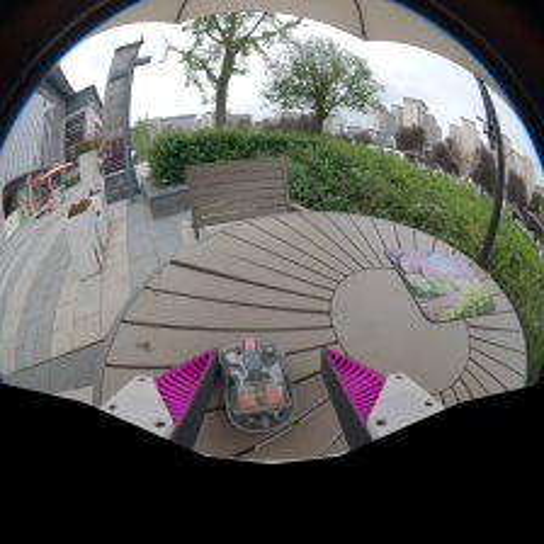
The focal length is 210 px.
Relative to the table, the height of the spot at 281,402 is 25 mm.
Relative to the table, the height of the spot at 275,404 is 26 mm.
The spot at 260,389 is 25 mm above the table.
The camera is 198 mm above the table.
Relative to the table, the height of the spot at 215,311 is 0 mm.
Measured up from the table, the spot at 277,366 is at 25 mm.
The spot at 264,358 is 24 mm above the table.
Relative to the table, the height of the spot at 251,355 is 27 mm.
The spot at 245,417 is 18 mm above the table.
